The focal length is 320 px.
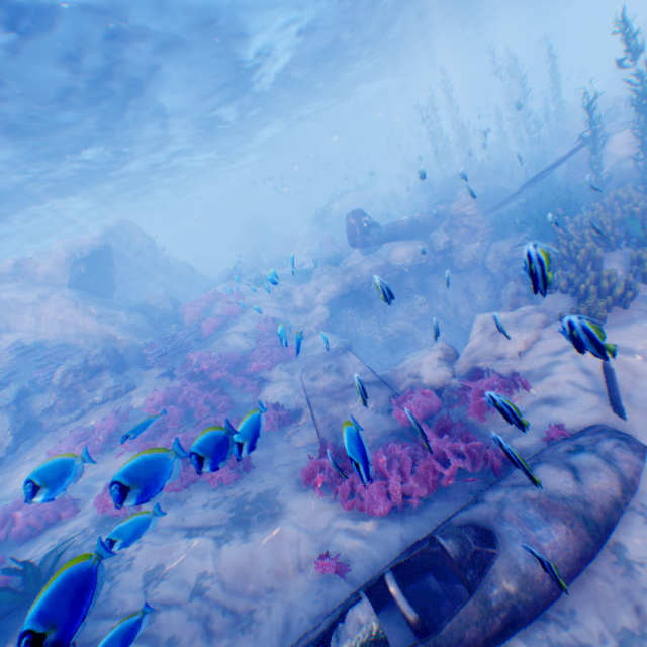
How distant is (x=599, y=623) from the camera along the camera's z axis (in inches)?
143

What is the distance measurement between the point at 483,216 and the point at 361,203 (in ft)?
61.7

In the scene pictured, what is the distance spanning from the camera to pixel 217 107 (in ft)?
71.8

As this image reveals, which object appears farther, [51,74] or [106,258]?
[106,258]

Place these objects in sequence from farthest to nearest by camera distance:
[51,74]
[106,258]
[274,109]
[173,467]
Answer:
[274,109], [106,258], [51,74], [173,467]

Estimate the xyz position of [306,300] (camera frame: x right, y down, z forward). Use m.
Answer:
(-0.95, -1.30, 18.50)

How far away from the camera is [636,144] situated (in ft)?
42.5

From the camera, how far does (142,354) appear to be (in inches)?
570

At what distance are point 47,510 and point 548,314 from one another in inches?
503

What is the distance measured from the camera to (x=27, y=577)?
5.35 meters

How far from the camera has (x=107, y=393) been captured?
39.2 ft

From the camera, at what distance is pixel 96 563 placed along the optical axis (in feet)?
5.74

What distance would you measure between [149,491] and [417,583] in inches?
143

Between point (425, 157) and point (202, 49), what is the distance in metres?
30.5

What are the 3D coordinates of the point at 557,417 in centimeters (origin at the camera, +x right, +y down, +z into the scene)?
(424, 169, 586)

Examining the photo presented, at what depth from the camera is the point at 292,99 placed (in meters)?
28.3

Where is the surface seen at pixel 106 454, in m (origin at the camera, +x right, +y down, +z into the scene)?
(-6.63, 4.00, 9.89)

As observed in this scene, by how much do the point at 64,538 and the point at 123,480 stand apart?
5.85m

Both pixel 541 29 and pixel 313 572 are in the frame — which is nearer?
pixel 313 572

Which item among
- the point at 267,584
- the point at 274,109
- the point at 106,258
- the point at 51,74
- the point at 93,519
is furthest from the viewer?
the point at 274,109

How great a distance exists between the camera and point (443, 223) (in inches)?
658

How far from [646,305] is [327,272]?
1595cm

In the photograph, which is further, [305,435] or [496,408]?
[305,435]
